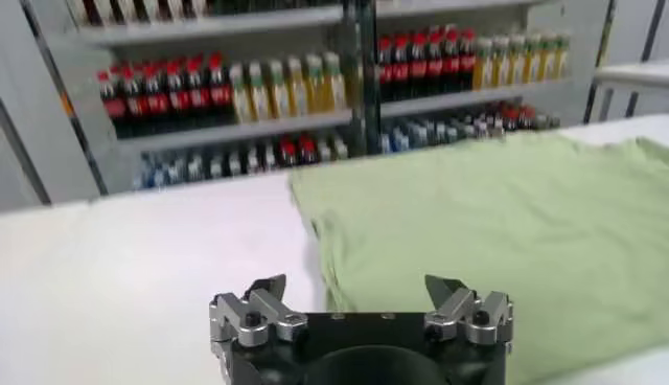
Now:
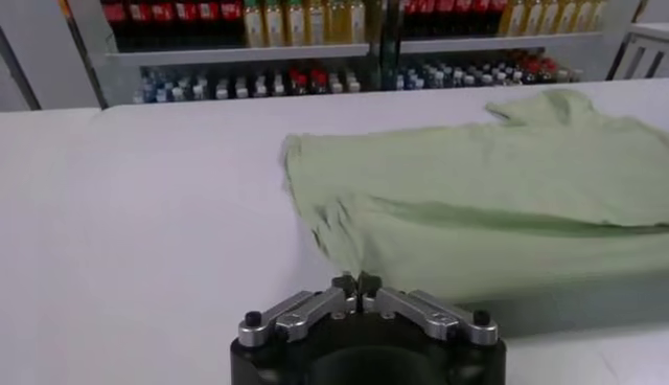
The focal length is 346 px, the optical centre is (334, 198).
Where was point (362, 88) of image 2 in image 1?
[349, 150]
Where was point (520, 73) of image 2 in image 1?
[500, 122]
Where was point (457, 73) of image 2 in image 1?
[440, 127]
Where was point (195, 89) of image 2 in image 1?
[191, 167]
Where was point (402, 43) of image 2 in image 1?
[382, 106]
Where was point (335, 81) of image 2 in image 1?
[323, 145]
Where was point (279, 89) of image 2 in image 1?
[270, 160]
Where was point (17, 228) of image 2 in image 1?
out of view
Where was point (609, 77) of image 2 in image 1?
[586, 119]
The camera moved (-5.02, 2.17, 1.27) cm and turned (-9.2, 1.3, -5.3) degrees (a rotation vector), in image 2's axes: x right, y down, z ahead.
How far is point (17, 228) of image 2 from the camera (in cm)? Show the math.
Match in image 1: out of view, so can't triangulate
Depth by eye ~ 33.9 cm
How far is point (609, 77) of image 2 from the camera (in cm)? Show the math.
Match in image 1: (586, 119)
Lens distortion: small
Corrected for the turn = (586, 119) rotated by (9.2, -1.3, 5.3) degrees = (594, 84)
Disparity in x = 594 - 609 = -15 px
Pixels from centre = 594 - 334 = 260 px
Depth = (focal length * move right - pixels from centre * move ahead) / disparity = (346 * (-5.02) - 260 * 1.27) / (-15) = (-1736.92 - 330.2) / (-15) = -2067.12 / (-15) = 137.8 cm
